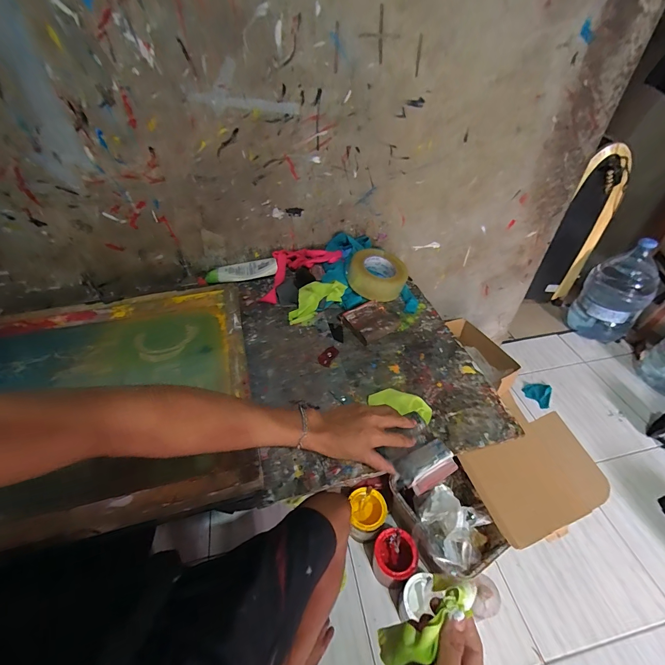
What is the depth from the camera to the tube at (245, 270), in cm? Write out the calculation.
Opposite edges: (204, 279), (277, 266)
Actual size across the view ≈ 18.1 cm
Apparent size = √((277 - 204)² + (279 - 266)²) = 74 px
Focal length ≈ 330 px
Depth = focal length × actual size / apparent size = 330 × 18.1 / 74 = 80.7 cm
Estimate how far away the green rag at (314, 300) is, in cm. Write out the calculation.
Opposite edges: (289, 324), (345, 285)
Actual size across the view ≈ 15.0 cm
Apparent size = √((345 - 289)² + (324 - 285)²) = 68 px
Depth = focal length × actual size / apparent size = 330 × 15.0 / 68 = 72.8 cm
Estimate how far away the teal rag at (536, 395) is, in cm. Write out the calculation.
Opposite edges: (521, 390), (552, 390)
Actual size across the view ≈ 12.5 cm
Apparent size = 552 - 521 = 31 px
Depth = focal length × actual size / apparent size = 330 × 12.5 / 31 = 133.1 cm
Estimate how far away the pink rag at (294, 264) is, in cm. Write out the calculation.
Opposite edges: (262, 302), (336, 250)
Actual size across the view ≈ 21.9 cm
Apparent size = √((336 - 262)² + (302 - 250)²) = 90 px
Depth = focal length × actual size / apparent size = 330 × 21.9 / 90 = 80.3 cm
